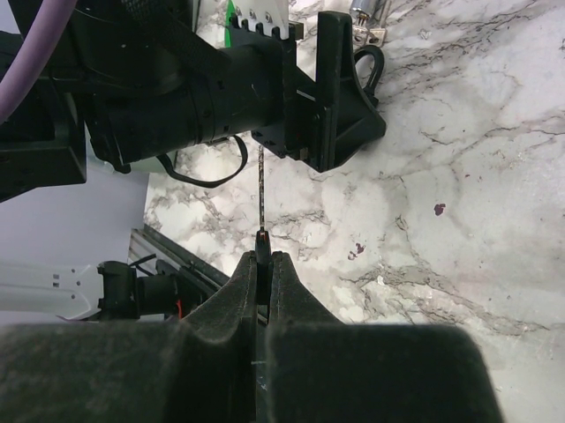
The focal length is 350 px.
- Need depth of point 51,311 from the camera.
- About 43.0 centimeters from the camera.
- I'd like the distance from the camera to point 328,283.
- Around 33.3 centimeters.
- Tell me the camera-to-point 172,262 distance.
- Point 172,262 sits about 61.8 centimeters away.
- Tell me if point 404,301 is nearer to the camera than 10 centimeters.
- Nope.
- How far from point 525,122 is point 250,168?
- About 30.7 centimeters.
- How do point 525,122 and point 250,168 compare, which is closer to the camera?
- Point 525,122, I think.
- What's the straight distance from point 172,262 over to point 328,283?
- Around 37.6 centimeters.
